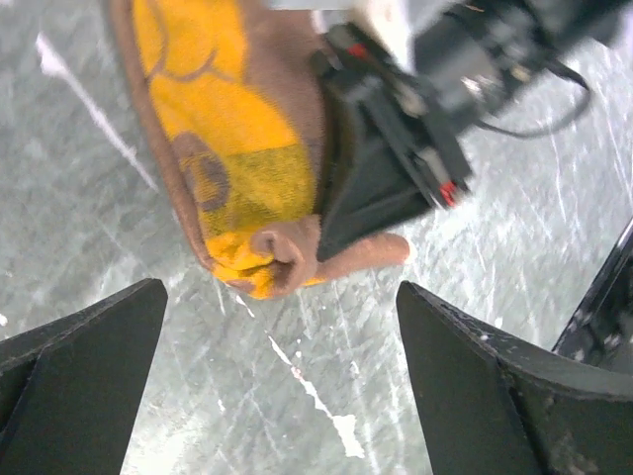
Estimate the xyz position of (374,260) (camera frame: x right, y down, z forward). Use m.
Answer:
(0.038, 0.016, 0.287)

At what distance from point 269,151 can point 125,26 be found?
0.11 metres

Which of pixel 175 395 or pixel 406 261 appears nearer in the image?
pixel 175 395

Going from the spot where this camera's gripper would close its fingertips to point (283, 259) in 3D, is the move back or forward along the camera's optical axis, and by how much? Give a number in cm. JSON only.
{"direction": "forward", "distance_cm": 8.7}

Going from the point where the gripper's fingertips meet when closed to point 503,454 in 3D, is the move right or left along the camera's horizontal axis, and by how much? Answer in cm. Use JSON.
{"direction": "right", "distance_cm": 4.6}

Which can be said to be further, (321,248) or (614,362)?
(614,362)

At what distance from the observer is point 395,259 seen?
29.2cm

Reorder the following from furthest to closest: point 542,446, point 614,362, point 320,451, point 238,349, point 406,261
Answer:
point 614,362 > point 406,261 > point 320,451 > point 238,349 > point 542,446

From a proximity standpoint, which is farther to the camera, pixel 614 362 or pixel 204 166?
pixel 614 362

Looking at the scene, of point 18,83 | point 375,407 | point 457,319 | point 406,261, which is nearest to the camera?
point 457,319

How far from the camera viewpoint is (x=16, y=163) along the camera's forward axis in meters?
0.21

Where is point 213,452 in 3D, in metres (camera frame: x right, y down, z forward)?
(-0.061, 0.128, 0.248)

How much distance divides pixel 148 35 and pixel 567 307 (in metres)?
0.45

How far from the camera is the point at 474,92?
20.7 cm

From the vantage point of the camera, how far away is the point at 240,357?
262mm

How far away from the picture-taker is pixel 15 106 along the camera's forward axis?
210 mm

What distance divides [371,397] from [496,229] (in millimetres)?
195

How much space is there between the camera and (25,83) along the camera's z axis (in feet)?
0.70

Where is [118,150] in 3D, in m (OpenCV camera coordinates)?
(-0.111, -0.049, 0.234)

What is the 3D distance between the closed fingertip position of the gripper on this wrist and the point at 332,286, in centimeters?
15.5

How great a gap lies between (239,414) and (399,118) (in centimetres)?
19.4

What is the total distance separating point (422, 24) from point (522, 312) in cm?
27.5

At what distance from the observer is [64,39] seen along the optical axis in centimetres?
22.4

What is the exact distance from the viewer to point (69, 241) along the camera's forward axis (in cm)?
21.8

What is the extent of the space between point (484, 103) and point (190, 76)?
15.8cm

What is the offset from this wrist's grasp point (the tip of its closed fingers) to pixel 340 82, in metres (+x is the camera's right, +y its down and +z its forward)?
(0.024, -0.087, 0.043)

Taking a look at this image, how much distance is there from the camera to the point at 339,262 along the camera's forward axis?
0.914 feet
